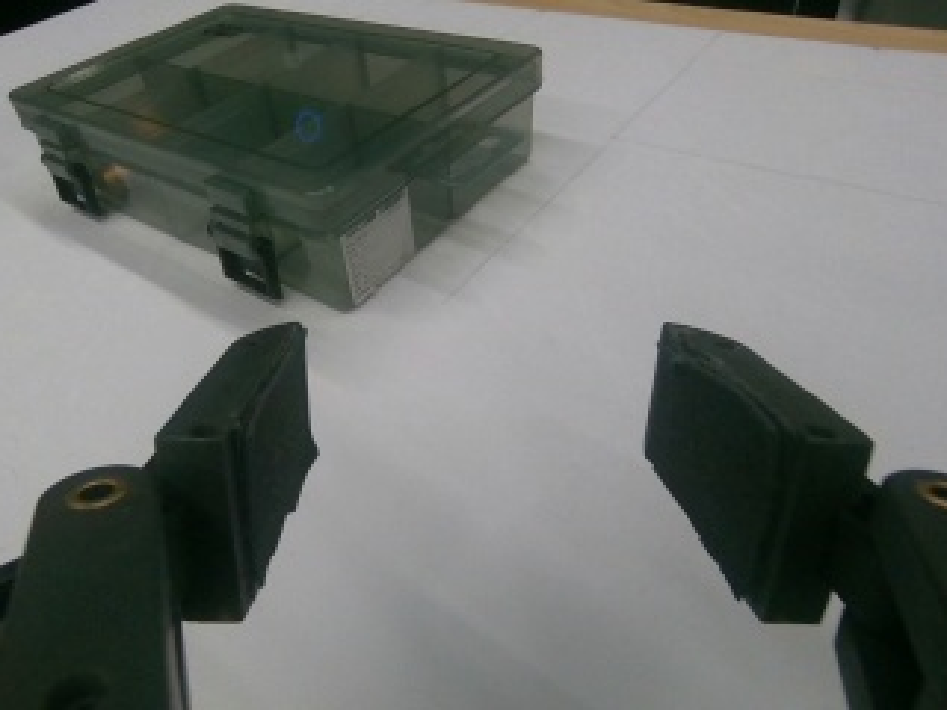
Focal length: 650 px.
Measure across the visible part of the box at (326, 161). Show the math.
Actual size ~ 20.9 cm
Edge pixels: (18, 117), (496, 186)
Apparent size = sqrt((496 - 18)**2 + (186 - 117)**2) = 483 px
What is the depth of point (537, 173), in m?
0.280
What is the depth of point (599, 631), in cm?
13.9
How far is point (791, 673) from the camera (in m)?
0.130
